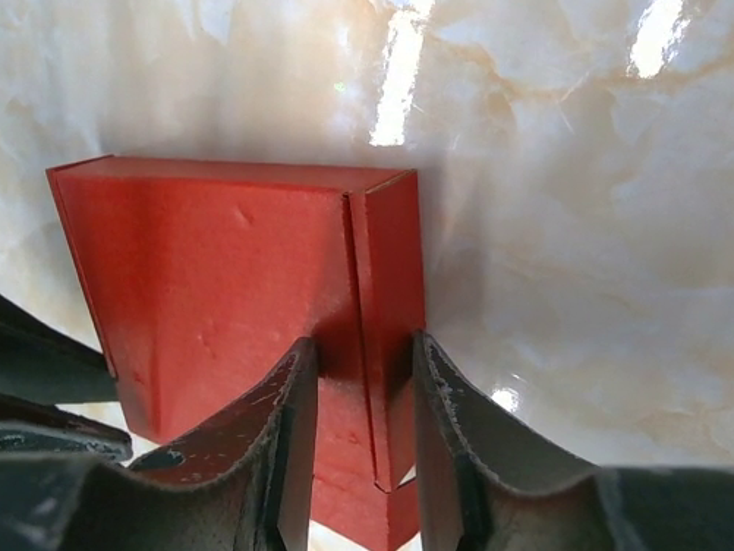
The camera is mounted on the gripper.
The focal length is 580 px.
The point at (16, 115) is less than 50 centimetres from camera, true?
yes

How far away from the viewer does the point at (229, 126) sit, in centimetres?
17.2

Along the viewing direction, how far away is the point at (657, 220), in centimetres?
11.3

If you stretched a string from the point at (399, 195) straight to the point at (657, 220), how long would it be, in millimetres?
55

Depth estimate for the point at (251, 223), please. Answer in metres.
0.144

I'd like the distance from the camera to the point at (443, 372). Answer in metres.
0.114

